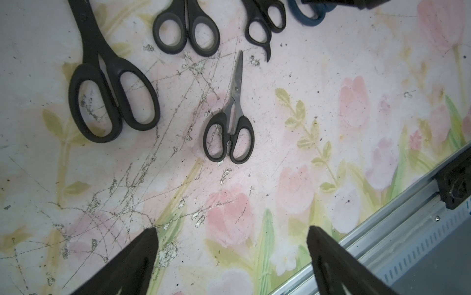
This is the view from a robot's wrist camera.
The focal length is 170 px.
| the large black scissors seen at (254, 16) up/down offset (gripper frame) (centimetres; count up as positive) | +12.2 |
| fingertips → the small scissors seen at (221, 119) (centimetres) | 11.4 |
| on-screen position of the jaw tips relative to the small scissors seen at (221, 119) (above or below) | below |
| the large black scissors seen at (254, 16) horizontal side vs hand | right |
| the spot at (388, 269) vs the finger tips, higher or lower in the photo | lower |
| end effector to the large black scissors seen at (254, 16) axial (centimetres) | 15.6 |
